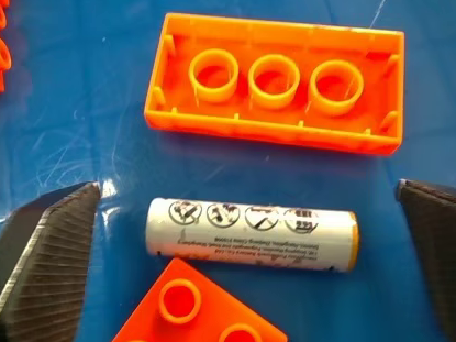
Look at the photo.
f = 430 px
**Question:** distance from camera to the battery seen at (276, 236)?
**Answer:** Its depth is about 10.0 centimeters.

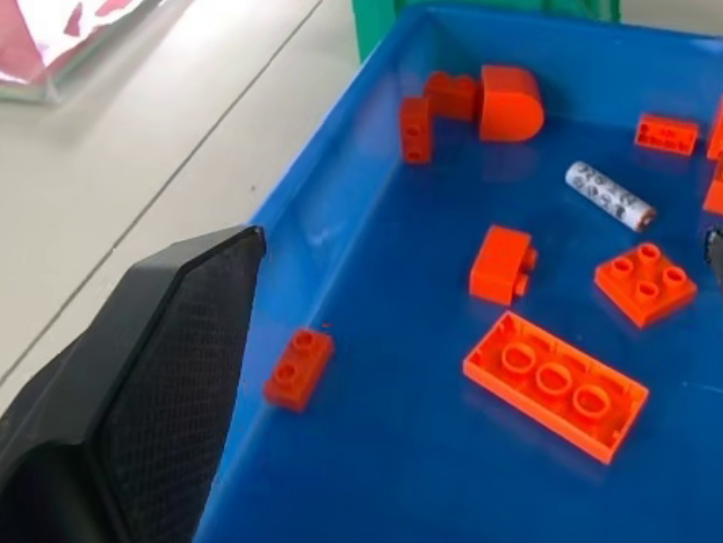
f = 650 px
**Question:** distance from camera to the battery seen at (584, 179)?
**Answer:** Its depth is about 30.4 centimeters.

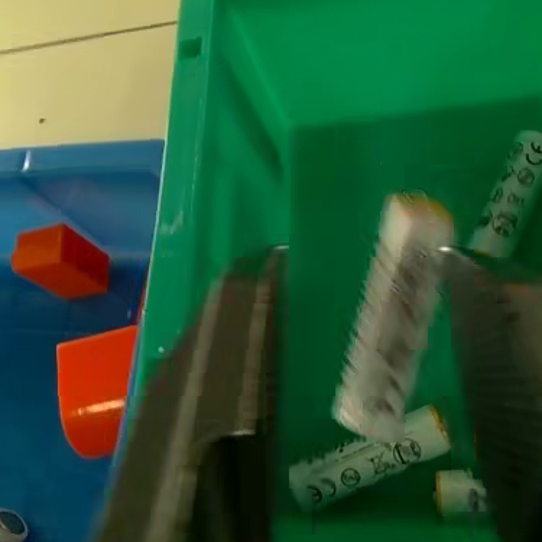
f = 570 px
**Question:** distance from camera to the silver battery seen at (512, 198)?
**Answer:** Its depth is about 18.1 centimeters.

